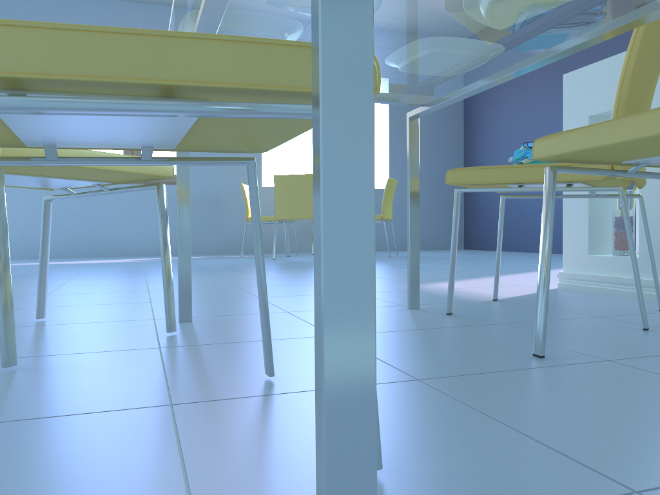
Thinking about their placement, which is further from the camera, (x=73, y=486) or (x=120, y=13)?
(x=120, y=13)

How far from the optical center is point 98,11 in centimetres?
552

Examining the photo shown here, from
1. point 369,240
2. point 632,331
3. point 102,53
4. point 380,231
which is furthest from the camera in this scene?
point 380,231

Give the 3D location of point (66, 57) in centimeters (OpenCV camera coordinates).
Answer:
(-19, -14, 42)

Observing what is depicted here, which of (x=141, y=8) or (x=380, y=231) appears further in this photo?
(x=380, y=231)

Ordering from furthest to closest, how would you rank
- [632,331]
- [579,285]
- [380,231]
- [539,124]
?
[380,231]
[539,124]
[579,285]
[632,331]

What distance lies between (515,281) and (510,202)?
373 cm

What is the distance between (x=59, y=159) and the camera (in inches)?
28.8

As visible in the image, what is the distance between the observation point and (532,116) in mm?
5648

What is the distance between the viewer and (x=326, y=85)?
0.31 meters

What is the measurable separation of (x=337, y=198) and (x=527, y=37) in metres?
0.91

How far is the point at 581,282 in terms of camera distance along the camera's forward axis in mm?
2047

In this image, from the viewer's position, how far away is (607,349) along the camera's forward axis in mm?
1050

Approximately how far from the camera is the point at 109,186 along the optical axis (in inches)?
220

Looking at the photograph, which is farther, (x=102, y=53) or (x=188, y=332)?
(x=188, y=332)

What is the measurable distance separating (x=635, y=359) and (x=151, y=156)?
0.84 meters

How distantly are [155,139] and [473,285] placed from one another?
184 cm

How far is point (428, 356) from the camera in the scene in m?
1.00

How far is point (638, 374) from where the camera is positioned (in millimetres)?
861

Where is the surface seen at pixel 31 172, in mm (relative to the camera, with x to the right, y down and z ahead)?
(-558, -140, 1069)

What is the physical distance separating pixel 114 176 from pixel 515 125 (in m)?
5.39

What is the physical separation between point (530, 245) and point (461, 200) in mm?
1332

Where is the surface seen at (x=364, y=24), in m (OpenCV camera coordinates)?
(0.02, -0.12, 0.31)
